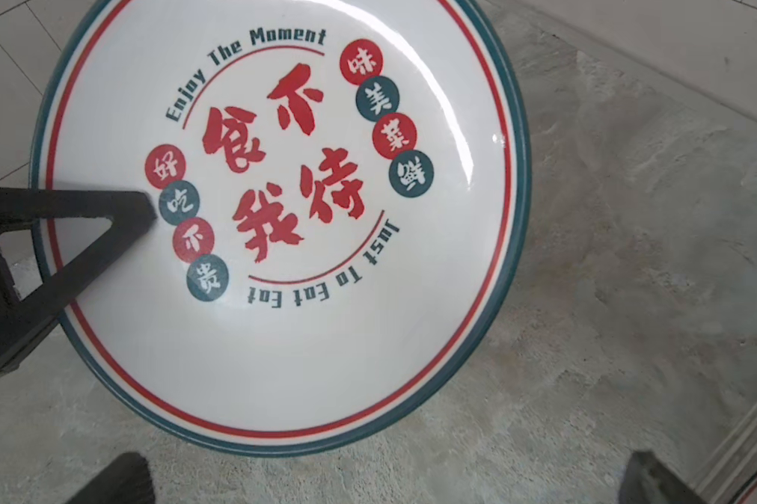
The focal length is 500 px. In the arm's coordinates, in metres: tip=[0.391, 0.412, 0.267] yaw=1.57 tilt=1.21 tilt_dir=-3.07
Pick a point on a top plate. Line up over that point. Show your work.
Top plate: at (281, 80)
Where the gripper would land: below the picture
Error right in the picture ≈ -0.041 m
Error up in the picture ≈ 0.154 m
Picture right, in the arm's axes = (cos(yaw), sin(yaw)) = (cos(1.57), sin(1.57)) = (0.001, 1.000)
Picture up, in the arm's axes = (-sin(yaw), cos(yaw)) = (-1.000, 0.001)
Move = error right * picture right + error up * picture up = -0.041 * (0.001, 1.000) + 0.154 * (-1.000, 0.001) = (-0.154, -0.041) m
New position = tip + move = (0.391, 0.412) + (-0.154, -0.041) = (0.237, 0.371) m
Length of the move = sqrt((-0.154)^2 + (-0.041)^2) = 0.159 m
Lined up already (within 0.02 m)? 0.159 >= 0.02, so no
